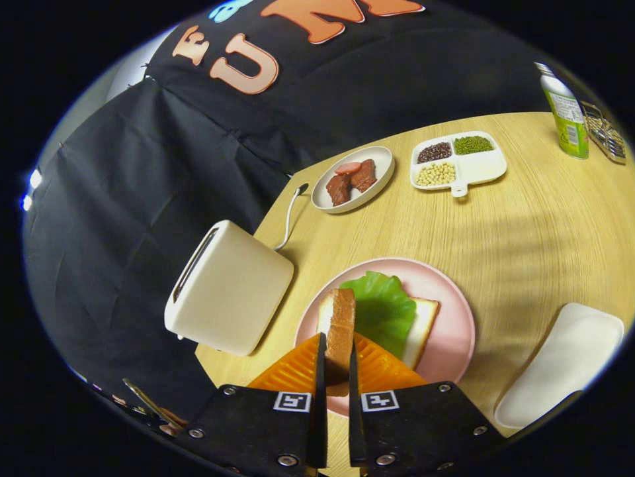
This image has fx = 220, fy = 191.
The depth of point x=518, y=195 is 18.0 cm.
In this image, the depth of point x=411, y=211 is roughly 30.1 cm.
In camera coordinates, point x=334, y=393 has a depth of 9.8 cm.
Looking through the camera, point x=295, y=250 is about 45.2 cm away.
